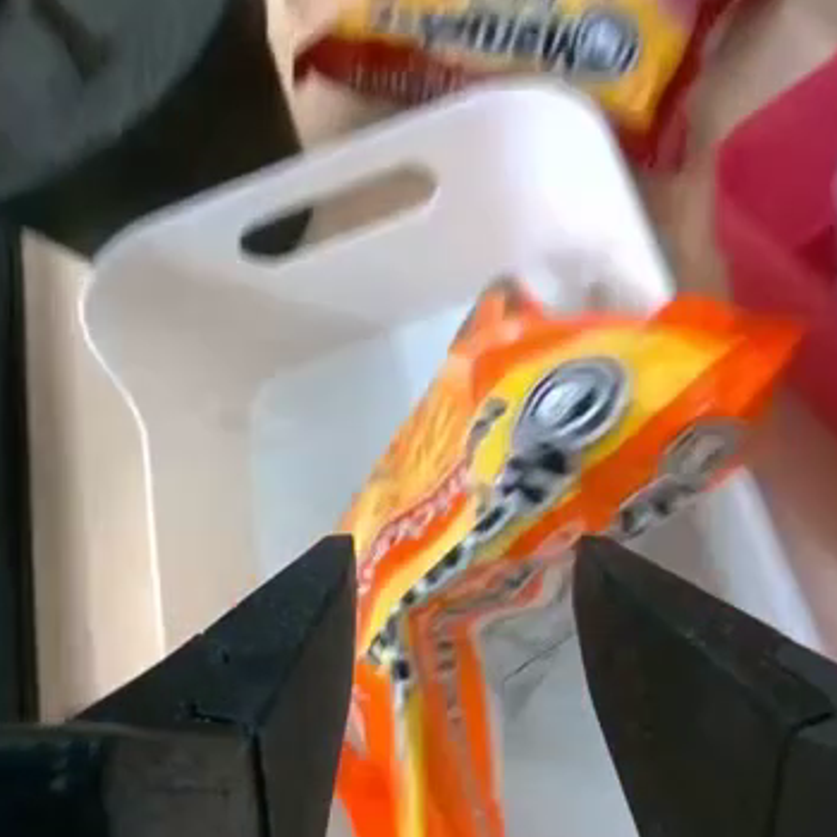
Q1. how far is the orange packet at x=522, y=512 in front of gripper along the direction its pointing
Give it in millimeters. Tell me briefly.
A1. The orange packet at x=522, y=512: 20 millimetres.

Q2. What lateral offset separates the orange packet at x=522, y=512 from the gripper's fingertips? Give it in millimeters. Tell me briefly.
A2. Roughly 11 millimetres to the right for the orange packet at x=522, y=512.

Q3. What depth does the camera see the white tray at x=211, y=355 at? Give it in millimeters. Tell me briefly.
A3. It's about 223 millimetres away.

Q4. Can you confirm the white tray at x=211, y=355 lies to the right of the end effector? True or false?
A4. False.

